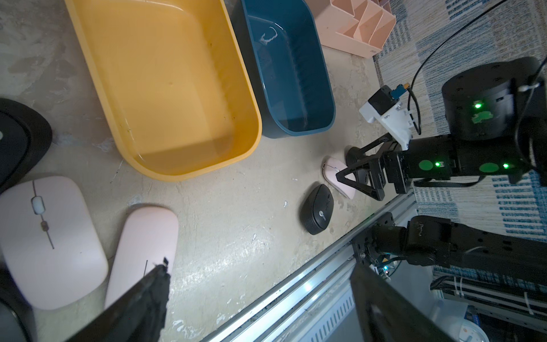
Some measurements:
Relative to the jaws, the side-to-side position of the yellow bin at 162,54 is 14 cm to the left.
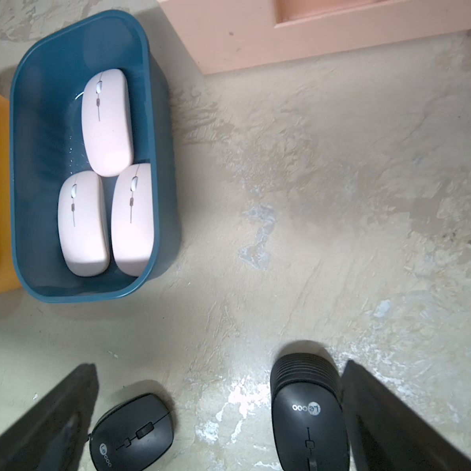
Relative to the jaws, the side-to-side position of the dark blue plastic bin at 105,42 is 12 cm to the left.
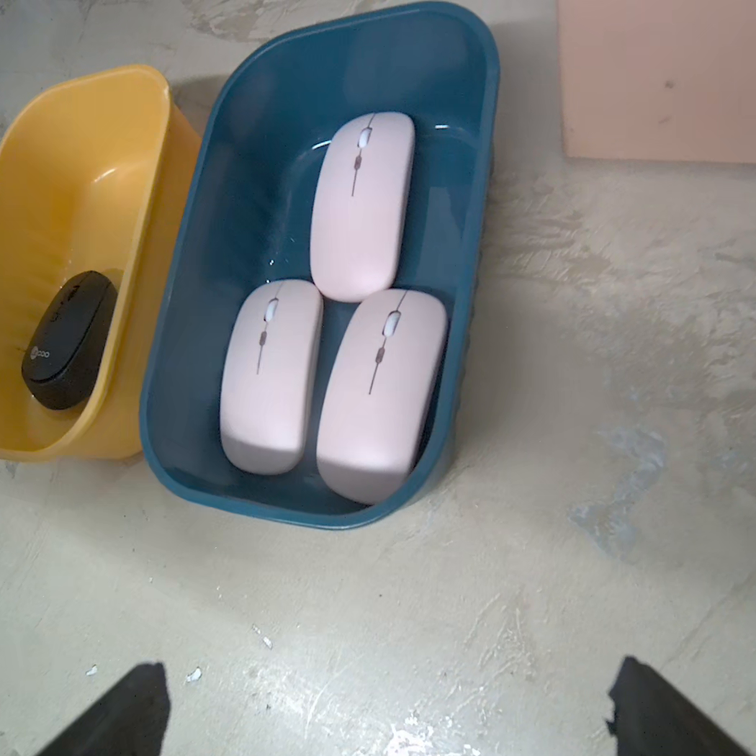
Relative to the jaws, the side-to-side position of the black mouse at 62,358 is 23 cm to the left.
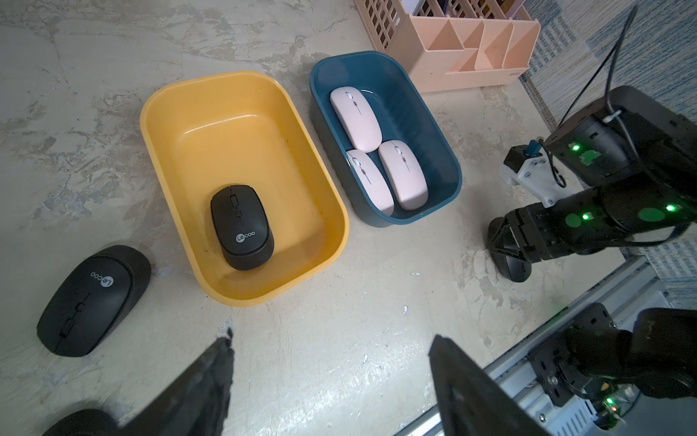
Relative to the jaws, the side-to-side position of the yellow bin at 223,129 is 16 cm to the left.
